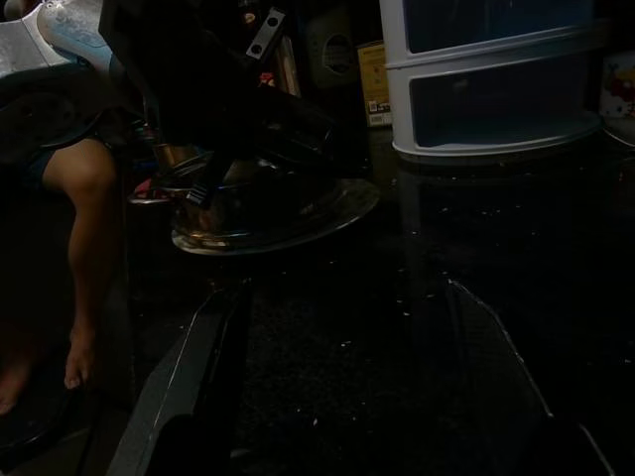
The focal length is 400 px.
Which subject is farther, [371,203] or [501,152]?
[501,152]

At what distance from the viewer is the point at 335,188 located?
334 millimetres

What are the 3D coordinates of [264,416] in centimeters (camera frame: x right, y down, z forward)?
(-2.0, 7.7, 15.9)

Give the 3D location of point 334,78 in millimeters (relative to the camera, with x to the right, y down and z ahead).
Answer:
(35, -259, 731)

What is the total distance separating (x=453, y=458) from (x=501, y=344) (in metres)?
0.071

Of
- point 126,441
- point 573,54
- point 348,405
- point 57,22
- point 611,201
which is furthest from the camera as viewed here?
point 573,54

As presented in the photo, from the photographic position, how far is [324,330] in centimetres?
20.6

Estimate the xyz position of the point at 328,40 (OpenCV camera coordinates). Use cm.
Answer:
(2.4, -31.8, 70.8)

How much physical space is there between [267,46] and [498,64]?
0.814 ft

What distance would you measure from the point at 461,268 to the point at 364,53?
23.17 inches

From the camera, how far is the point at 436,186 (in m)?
0.392

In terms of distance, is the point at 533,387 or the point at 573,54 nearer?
the point at 533,387

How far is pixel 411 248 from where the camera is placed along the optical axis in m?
0.278

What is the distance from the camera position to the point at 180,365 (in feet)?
0.242

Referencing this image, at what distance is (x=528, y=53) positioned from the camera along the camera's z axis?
38.0cm

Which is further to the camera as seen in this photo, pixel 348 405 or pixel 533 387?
pixel 348 405

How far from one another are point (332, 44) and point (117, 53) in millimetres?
601

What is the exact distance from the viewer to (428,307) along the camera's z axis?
0.209m

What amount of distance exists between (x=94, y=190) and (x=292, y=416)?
0.891 metres

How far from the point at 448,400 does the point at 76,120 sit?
262 mm

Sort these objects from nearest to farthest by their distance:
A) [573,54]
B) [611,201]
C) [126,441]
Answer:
1. [126,441]
2. [611,201]
3. [573,54]

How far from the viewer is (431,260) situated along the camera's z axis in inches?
10.08

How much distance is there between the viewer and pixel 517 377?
7.3 centimetres
